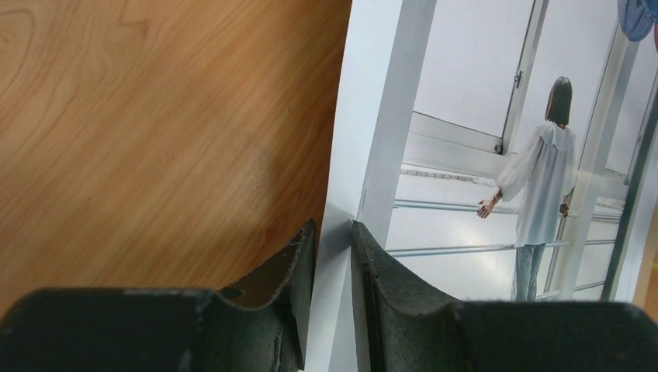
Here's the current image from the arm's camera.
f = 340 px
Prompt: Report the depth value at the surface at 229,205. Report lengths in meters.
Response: Close to 0.137 m.

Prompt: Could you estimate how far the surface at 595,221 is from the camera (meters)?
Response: I'd say 0.228 m.

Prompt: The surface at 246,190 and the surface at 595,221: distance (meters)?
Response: That's roughly 0.235 m.

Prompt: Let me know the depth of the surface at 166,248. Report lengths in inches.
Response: 4.9 in.

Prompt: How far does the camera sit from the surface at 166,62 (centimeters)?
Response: Close to 12.5 cm.

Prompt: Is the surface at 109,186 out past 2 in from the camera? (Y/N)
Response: Y.

